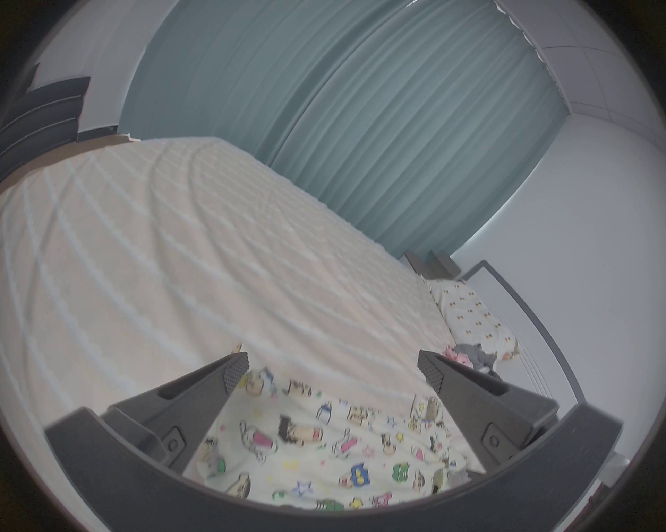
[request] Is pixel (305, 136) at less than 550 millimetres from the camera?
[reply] No.
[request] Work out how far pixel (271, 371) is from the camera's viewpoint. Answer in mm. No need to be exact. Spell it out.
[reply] Two hundred thirty-nine millimetres.
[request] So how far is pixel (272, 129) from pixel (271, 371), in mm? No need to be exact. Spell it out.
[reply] One thousand two hundred ninety-four millimetres.
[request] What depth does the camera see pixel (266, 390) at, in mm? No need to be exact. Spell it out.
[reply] Two hundred fourteen millimetres.
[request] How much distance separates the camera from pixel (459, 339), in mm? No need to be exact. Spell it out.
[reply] Seven hundred sixty-eight millimetres.
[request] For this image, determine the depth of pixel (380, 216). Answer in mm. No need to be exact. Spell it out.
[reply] One thousand three hundred twenty-one millimetres.
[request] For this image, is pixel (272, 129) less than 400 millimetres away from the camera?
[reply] No.
